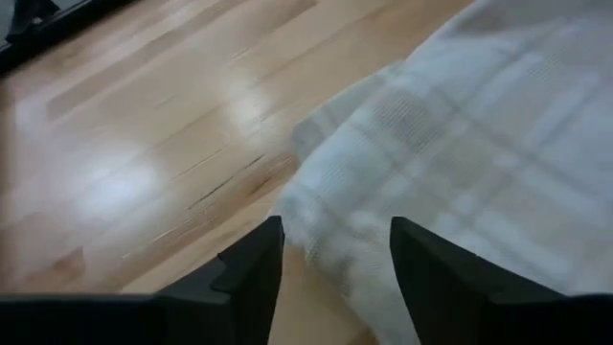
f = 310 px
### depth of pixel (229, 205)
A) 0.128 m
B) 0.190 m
B) 0.190 m

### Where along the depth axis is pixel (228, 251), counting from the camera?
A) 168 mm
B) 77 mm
B) 77 mm

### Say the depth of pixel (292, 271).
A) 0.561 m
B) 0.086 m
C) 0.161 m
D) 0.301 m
C) 0.161 m

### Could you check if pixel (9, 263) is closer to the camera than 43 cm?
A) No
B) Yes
B) Yes

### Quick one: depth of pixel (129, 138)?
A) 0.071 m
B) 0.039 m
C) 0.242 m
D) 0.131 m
C) 0.242 m

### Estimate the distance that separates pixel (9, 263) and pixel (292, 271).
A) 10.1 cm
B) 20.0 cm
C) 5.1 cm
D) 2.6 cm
B) 20.0 cm

